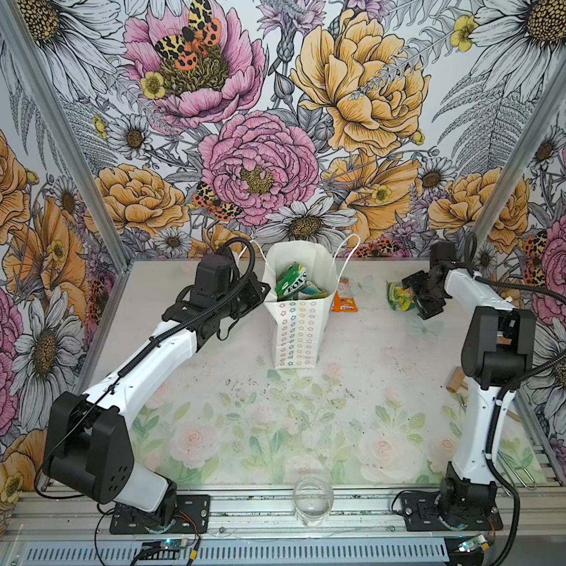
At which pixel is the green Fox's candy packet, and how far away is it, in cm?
(310, 289), 89.4 cm
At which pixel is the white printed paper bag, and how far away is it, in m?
(298, 326), 0.853 m
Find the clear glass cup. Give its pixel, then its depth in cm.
(312, 492), 78.6 cm
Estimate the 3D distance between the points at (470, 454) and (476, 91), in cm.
82.1
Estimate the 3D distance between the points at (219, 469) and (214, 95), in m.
0.881
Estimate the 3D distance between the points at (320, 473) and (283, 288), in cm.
43.1
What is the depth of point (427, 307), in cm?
95.9
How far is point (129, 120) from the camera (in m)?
0.909
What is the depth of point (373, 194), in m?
1.077
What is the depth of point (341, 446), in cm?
85.0
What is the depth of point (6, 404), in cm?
74.3
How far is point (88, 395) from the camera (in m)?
0.454
